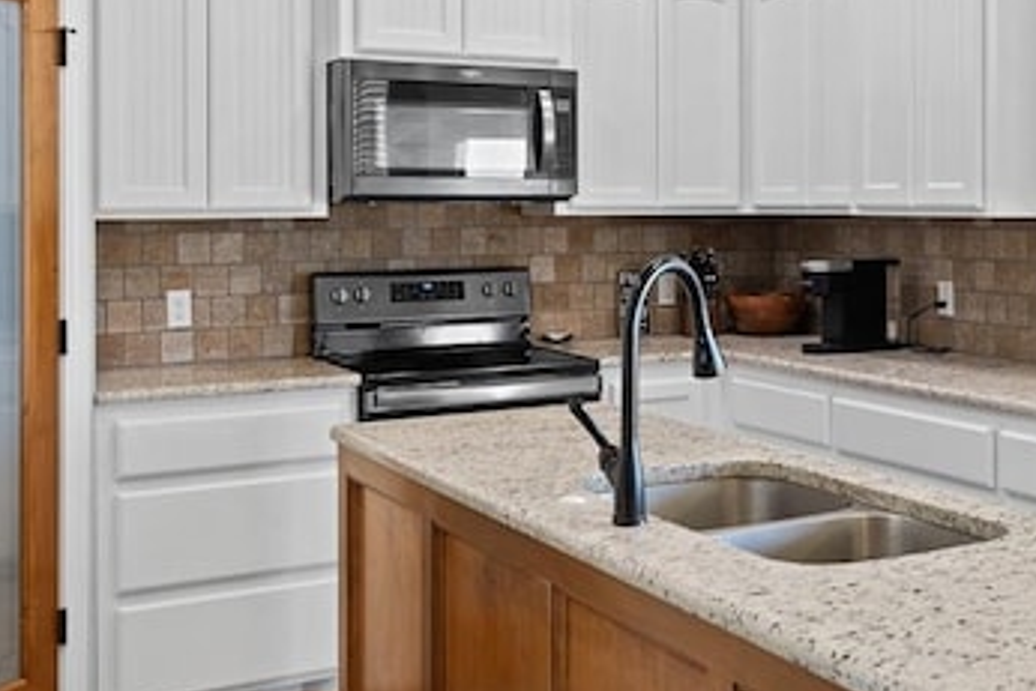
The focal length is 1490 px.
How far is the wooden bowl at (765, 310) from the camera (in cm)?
545.7
